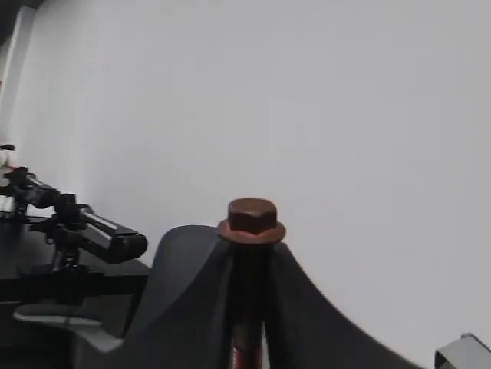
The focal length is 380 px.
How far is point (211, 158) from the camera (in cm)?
127.5
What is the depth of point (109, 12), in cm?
227.5
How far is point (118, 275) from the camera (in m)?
1.35
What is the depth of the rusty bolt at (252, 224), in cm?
10.5
